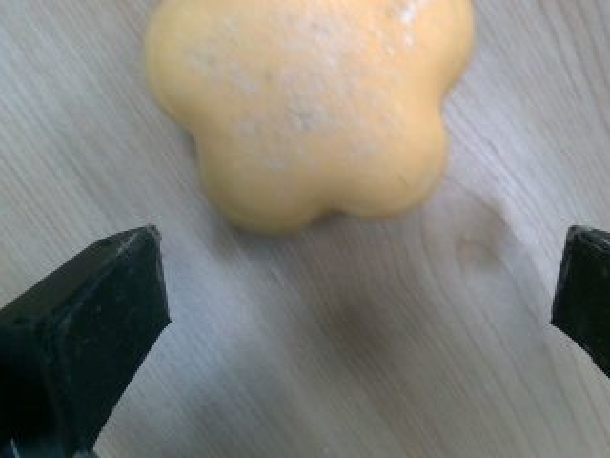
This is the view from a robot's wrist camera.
- Along the viewing direction, how far away is the flower-shaped yellow soap located at (309, 105)? Measure in millimeters.
= 74
- How far away from the viewer does the spot at (528, 308) sit? Measure in millimeters.
= 111
- Tell me if the spot at (376, 170) is nearer to the camera than 170 mm. Write 1 for yes and 0 for no.
= 1
- How far does the spot at (10, 83) lie from the point of view of this shot? Measure in millimeters.
= 112
- Could you estimate how far the spot at (416, 304) is from the camera? Measure in millimeters.
= 113
- How long would a straight line from the spot at (528, 308) to the flower-shaped yellow soap located at (309, 105) be? Measure in millimeters.
= 84
- What's the z-distance of the spot at (96, 231) from the camera? Measure in millimeters.
= 117
- What's the depth to the spot at (530, 144)? Measure in millimeters.
= 103
